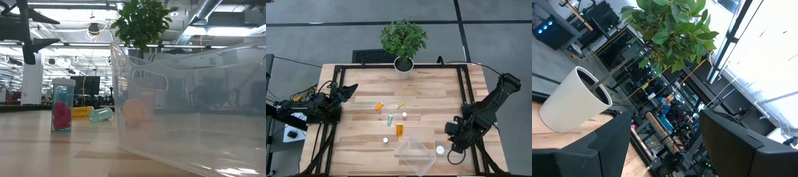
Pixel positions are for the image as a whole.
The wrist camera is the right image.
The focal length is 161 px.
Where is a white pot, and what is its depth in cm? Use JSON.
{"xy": [574, 99], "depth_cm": 37.0}
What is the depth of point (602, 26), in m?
4.423
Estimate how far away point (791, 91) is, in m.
3.421
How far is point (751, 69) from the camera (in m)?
3.871
